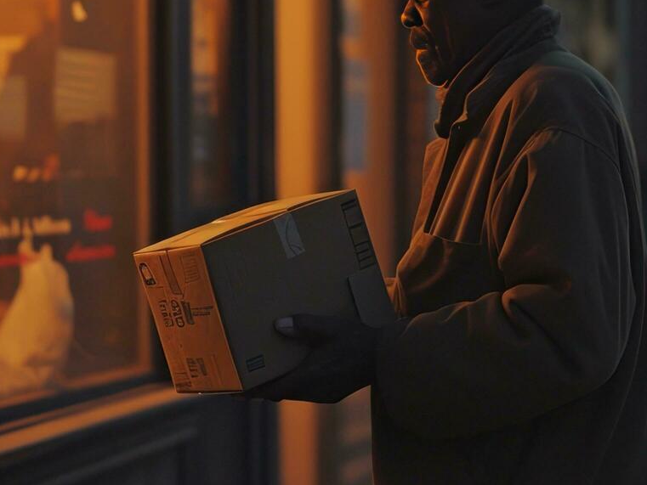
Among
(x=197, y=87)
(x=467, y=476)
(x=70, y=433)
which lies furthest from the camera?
(x=197, y=87)

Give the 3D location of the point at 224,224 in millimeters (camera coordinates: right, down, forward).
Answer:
(-160, -29, 2663)

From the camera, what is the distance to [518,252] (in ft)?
7.75

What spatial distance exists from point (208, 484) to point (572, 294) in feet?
12.0

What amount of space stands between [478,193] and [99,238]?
289 centimetres

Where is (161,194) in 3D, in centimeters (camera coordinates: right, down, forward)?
(-53, -16, 543)

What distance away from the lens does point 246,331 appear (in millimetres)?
2502

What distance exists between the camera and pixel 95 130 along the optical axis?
5.25m

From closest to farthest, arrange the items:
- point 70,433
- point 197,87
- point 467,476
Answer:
1. point 467,476
2. point 70,433
3. point 197,87

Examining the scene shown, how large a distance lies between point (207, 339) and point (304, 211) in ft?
0.90

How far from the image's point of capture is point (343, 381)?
99.7 inches

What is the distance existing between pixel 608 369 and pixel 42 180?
9.49ft

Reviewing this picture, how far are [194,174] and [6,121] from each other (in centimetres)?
130

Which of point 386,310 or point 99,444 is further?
point 99,444

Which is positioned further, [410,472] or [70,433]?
[70,433]

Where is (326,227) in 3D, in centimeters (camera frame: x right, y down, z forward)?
(0, -2, 267)

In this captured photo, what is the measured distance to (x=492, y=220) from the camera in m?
2.47

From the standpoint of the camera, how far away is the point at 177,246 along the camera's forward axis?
8.31 feet

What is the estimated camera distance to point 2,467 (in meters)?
4.07

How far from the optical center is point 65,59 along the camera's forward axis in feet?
16.7

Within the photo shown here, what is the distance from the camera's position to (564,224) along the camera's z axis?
2.33 m

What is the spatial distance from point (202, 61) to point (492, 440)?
12.1 ft

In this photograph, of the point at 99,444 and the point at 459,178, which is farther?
the point at 99,444
